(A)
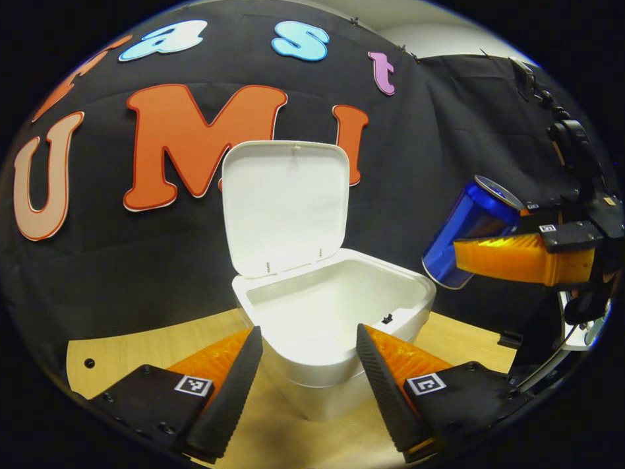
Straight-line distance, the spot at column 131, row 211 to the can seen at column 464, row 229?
58.6 centimeters
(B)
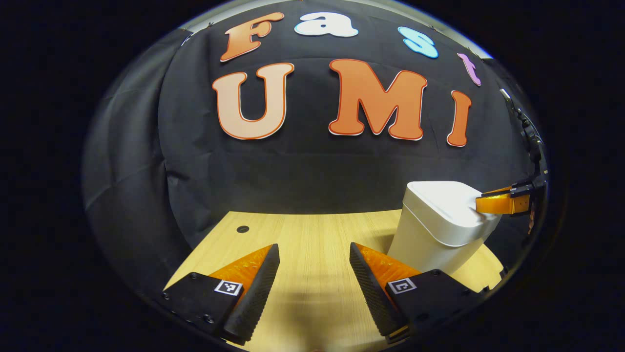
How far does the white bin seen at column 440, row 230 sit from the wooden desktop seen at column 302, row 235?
49.4 centimeters
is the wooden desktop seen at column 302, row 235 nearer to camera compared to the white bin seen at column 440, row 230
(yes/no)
no
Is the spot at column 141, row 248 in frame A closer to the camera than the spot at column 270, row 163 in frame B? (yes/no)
yes
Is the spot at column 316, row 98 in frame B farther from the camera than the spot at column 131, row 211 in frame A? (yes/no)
yes
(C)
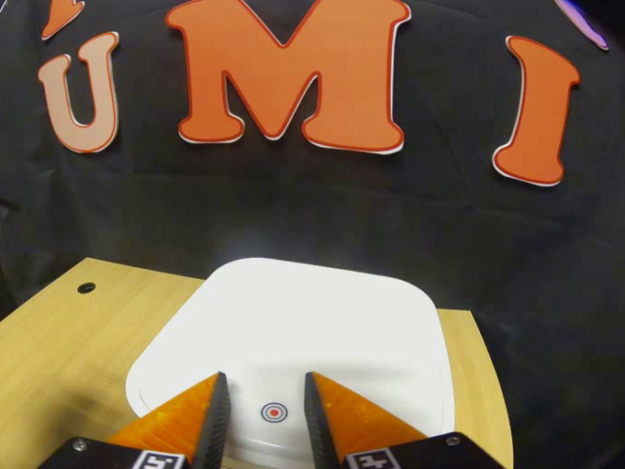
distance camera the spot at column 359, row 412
10.0 centimeters
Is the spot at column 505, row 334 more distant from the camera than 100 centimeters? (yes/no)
no
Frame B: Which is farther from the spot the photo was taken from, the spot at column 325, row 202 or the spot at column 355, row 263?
the spot at column 325, row 202
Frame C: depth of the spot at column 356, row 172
43.1 centimeters
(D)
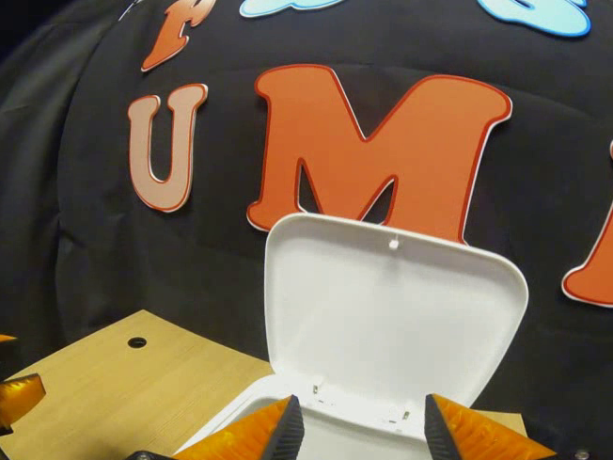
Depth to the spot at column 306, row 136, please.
39.6 centimeters
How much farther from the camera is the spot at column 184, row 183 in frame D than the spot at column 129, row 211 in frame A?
19.7 centimeters
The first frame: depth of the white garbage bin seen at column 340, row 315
40.6 centimeters
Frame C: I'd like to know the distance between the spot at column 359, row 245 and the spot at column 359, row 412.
42.9 centimeters
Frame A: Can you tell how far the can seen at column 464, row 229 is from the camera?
16.8 centimeters
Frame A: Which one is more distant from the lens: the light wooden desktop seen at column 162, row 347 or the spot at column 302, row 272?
the light wooden desktop seen at column 162, row 347
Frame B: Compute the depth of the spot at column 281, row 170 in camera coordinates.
60.6 centimeters
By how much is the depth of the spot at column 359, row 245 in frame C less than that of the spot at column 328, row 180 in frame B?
9.8 centimeters
